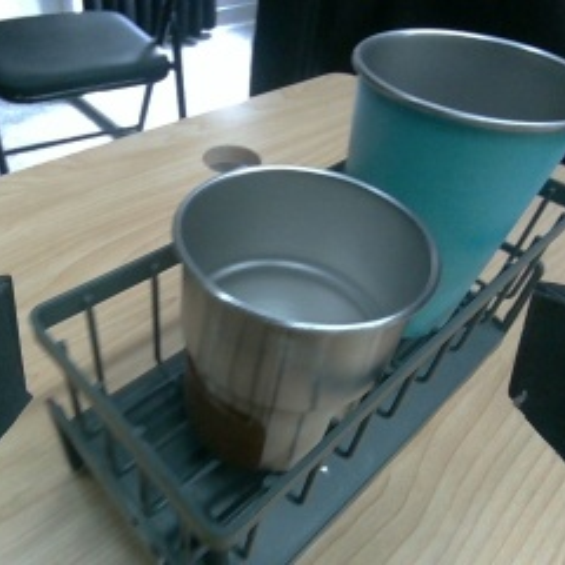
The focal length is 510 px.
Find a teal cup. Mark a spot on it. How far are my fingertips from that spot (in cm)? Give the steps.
Where the fingertips would meet: pixel (262, 316), depth ≈ 11.4 cm
Teal cup: pixel (469, 158), depth ≈ 16.2 cm
Ahead = object depth - fingertip depth = 16.2 - 11.4 = 4.8 cm
Right of the fingertips ≈ 7.0 cm
Down from the fingertips ≈ -4.7 cm
Total distance = √(ahead² + right² + down²) = √(4.8² + 7.0² + (-4.7)²) = 9.7 cm
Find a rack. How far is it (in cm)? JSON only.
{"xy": [158, 464], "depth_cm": 12.5}
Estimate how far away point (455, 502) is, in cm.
22.8
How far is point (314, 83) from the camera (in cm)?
57.3
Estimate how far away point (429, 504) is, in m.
0.227
